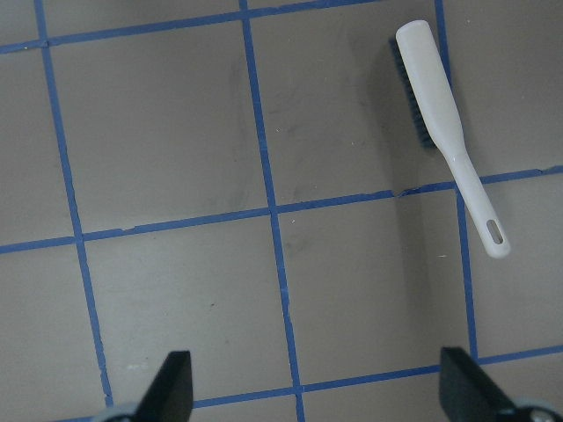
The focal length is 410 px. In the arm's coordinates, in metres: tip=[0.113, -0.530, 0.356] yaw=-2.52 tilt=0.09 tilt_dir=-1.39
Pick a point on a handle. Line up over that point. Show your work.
Handle: at (487, 223)
Spot straight below the gripper: (285, 251)
Offset right in the image ≈ 0.216 m
Offset up in the image ≈ 0.034 m
Image right, in the arm's axes = (cos(yaw), sin(yaw)) = (cos(-2.52), sin(-2.52)) = (-0.813, -0.582)
Image up, in the arm's axes = (-sin(yaw), cos(yaw)) = (0.582, -0.813)
Move = offset right × image right + offset up × image up = 0.216 × (-0.813, -0.582) + 0.034 × (0.582, -0.813) = (-0.156, -0.153) m
Target = tip + move = (0.113, -0.530) + (-0.156, -0.153) = (-0.043, -0.683) m
Length of the move = √((-0.156)² + (-0.153)²) = 0.219 m
Lined up already (within 0.02 m)? 0.219 ≥ 0.02, so no
